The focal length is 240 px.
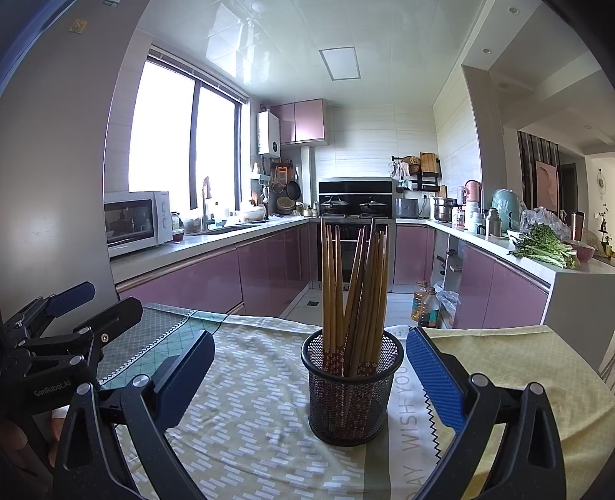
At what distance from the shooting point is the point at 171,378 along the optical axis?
6.8cm

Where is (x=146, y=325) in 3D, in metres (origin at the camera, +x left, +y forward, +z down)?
(0.339, 0.397, 0.123)

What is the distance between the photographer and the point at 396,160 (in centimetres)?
249.6

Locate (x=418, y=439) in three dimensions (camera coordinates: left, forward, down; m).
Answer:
(-0.109, 0.167, 0.172)

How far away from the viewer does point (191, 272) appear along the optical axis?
0.861 meters

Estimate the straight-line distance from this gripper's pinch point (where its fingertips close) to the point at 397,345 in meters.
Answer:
0.104

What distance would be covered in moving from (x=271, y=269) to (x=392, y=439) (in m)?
1.532

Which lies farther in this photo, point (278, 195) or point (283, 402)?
point (278, 195)

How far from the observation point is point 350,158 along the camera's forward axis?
2.674 metres

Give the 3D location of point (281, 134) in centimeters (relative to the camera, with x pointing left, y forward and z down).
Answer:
(32.7, 254.4, -160.1)

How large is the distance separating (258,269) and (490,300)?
1.297 meters

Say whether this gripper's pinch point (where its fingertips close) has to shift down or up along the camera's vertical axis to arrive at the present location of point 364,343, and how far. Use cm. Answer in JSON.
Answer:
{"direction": "down", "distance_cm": 3.6}

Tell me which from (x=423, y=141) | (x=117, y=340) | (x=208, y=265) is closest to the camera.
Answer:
(x=117, y=340)

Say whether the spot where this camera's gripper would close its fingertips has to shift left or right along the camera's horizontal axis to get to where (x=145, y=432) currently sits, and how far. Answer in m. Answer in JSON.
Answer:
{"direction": "left", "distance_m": 0.044}

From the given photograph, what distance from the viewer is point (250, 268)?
1.356 meters

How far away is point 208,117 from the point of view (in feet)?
5.644

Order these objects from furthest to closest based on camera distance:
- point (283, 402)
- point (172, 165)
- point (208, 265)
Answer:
point (172, 165), point (208, 265), point (283, 402)

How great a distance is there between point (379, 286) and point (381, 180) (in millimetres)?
2645

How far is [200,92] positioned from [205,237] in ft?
4.958

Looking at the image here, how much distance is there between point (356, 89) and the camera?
2.033m

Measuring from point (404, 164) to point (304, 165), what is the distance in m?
1.233

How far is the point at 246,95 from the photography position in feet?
6.550

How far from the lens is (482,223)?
114.1 cm

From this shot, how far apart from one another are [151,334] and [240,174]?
2277 mm

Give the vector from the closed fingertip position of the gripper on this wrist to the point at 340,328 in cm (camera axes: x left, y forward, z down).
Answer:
(-2.9, 9.0, 2.3)

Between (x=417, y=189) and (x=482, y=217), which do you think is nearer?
(x=482, y=217)

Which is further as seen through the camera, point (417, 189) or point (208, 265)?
point (417, 189)
